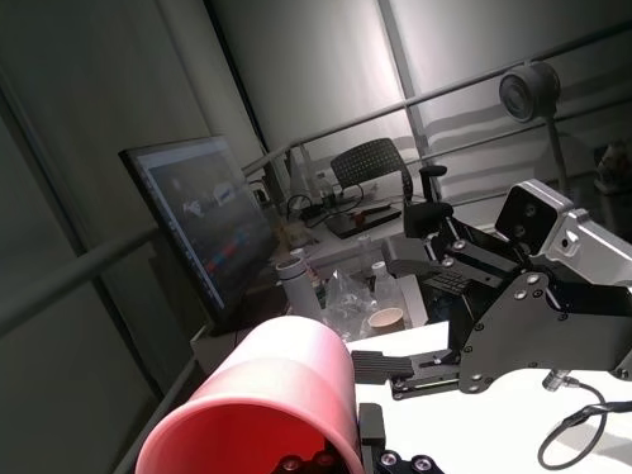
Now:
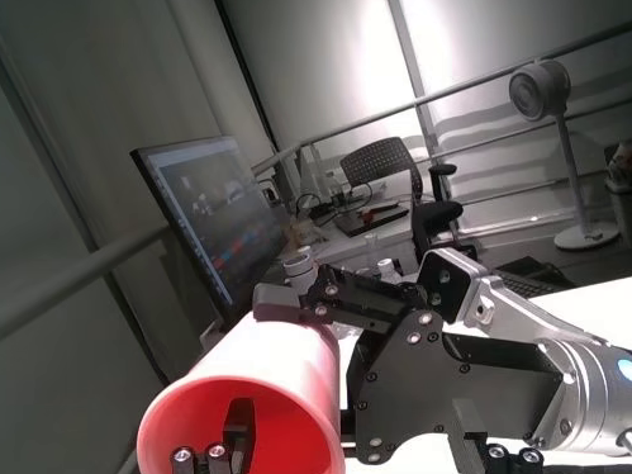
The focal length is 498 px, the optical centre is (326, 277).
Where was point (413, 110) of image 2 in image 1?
[403, 111]
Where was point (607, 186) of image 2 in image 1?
[596, 188]
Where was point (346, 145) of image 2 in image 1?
[336, 146]
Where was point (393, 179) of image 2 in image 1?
[384, 180]
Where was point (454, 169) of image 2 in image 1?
[444, 170]
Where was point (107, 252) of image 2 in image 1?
[98, 254]
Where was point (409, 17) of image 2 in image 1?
[400, 18]
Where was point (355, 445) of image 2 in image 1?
moved
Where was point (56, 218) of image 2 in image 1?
[42, 221]
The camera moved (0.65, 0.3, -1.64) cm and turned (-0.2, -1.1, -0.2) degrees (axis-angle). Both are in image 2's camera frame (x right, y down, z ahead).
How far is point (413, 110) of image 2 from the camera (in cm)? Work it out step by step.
In image 1: (403, 111)
Lens distortion: small
Without the rotation = (403, 111) rotated by (0.2, 1.1, 0.2) degrees = (414, 109)
Shift in x = 414 - 413 = 1 px, too small to triangulate
Depth by eye ≈ 310.3 cm
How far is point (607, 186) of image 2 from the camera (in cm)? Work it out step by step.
In image 1: (596, 188)
Lens distortion: small
Without the rotation = (596, 188) rotated by (0.2, 1.1, 0.2) degrees = (609, 186)
Shift in x = 609 - 607 = 2 px, too small to triangulate
Depth by eye ≈ 252.1 cm
